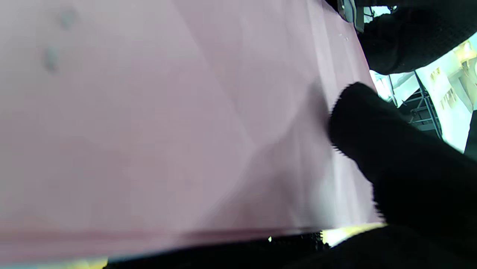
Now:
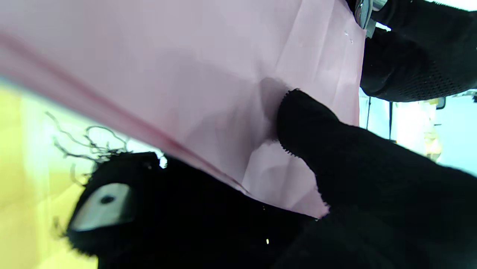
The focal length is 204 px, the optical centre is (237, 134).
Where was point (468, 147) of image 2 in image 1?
out of view
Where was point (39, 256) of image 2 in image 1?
out of view
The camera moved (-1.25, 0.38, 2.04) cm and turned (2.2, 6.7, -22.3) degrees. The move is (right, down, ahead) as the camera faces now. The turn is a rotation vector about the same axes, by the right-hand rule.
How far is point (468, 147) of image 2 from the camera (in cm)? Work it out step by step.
In image 1: out of view, so can't triangulate
Depth by eye ≈ 239.6 cm
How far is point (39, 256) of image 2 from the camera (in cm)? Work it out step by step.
In image 1: out of view, so can't triangulate
Depth by eye ≈ 31.4 cm
